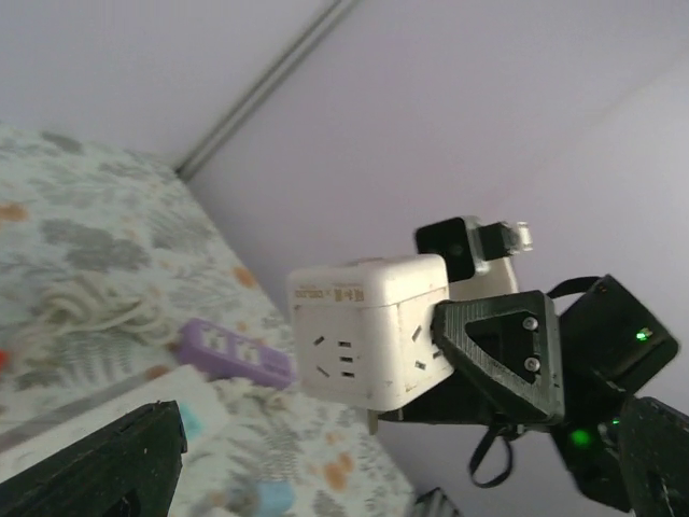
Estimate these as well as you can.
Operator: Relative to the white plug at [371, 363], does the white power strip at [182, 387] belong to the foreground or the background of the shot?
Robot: the background
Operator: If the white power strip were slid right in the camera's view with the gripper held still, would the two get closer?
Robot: yes
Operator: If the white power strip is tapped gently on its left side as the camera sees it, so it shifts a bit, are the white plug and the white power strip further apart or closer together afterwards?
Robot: closer together
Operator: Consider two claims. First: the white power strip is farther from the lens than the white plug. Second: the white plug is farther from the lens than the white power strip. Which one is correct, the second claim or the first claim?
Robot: the first claim
